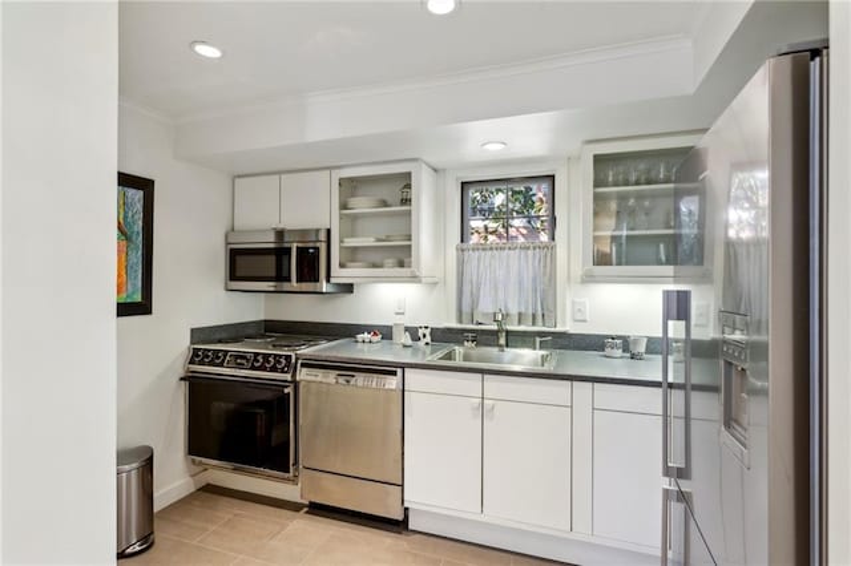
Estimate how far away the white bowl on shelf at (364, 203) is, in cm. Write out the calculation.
Edge pixels: (346, 202), (387, 202)
Real size ≈ 27.8 cm
Size in pixels = 387 − 346 = 41 px
Focal length ≈ 430 px
Depth = focal length × real size ÷ size in pixels = 430 × 27.8 ÷ 41 = 291.6 cm
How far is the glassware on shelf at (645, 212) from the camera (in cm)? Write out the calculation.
Edge pixels: (645, 199), (645, 229)
Real size ≈ 16.7 cm
Size in pixels = 229 − 199 = 30 px
Depth = focal length × real size ÷ size in pixels = 430 × 16.7 ÷ 30 = 239.4 cm
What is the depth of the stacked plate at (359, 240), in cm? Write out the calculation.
Edge pixels: (342, 240), (376, 239)
Real size ≈ 23.0 cm
Size in pixels = √((376 − 342)² + (240 − 239)²) = 34 px
Depth = focal length × real size ÷ size in pixels = 430 × 23.0 ÷ 34 = 290.9 cm
